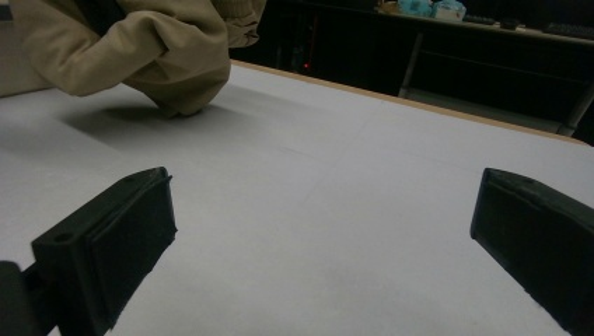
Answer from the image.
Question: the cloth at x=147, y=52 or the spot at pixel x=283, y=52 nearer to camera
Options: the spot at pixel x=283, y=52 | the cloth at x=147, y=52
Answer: the cloth at x=147, y=52

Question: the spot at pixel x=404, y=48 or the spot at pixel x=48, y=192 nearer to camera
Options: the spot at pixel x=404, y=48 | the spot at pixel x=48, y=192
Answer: the spot at pixel x=48, y=192

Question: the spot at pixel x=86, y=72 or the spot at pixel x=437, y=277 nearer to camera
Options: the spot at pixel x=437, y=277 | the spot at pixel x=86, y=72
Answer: the spot at pixel x=437, y=277

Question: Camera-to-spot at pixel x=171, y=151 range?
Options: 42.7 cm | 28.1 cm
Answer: 28.1 cm

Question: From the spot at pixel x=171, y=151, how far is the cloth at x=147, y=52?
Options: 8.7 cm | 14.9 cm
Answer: 8.7 cm

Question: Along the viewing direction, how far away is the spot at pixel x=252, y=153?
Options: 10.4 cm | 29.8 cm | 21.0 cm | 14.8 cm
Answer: 29.8 cm

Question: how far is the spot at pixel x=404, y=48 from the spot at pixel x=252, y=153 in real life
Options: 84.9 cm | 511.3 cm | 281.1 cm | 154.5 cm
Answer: 154.5 cm

